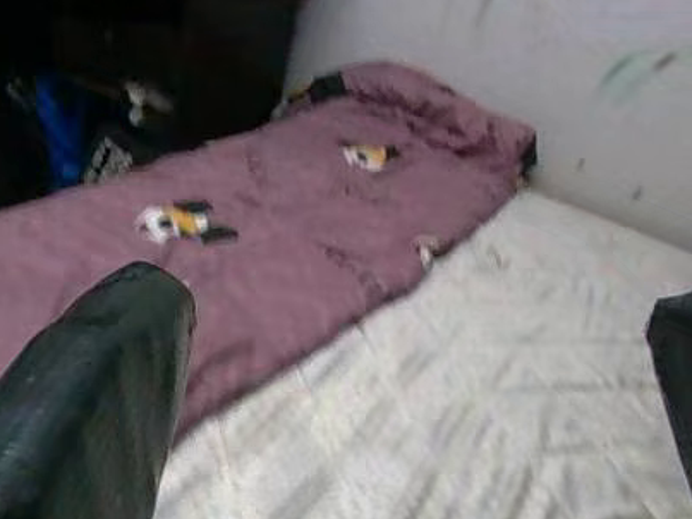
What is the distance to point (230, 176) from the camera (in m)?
1.06

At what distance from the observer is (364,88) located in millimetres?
1428

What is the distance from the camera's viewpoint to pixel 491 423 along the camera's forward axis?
0.71 m

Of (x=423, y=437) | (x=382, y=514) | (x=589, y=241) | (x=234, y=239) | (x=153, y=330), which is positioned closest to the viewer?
(x=153, y=330)

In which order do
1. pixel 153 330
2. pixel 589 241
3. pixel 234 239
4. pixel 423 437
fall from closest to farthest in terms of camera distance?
pixel 153 330, pixel 423 437, pixel 234 239, pixel 589 241

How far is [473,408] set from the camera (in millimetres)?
730

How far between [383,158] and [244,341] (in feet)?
2.07

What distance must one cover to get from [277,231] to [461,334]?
27.8 cm

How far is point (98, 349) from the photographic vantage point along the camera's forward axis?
0.235 ft

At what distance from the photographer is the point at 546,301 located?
0.98m

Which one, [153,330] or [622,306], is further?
[622,306]

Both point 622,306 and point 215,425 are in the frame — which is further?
point 622,306

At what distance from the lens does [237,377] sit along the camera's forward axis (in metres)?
0.67

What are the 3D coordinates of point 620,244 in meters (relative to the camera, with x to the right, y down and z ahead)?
(0.494, -0.026, 1.248)

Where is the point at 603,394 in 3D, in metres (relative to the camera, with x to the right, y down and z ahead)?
(0.301, 0.158, 0.808)

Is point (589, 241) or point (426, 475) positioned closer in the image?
point (426, 475)

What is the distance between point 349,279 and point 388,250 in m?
0.11

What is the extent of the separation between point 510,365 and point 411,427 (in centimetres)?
19.6

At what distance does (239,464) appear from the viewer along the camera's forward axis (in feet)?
1.93

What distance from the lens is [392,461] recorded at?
63.3 cm

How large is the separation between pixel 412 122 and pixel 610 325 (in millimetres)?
608

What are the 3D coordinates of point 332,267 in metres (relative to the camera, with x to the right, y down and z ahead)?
(-0.017, 0.010, 0.888)

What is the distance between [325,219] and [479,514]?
1.671 feet
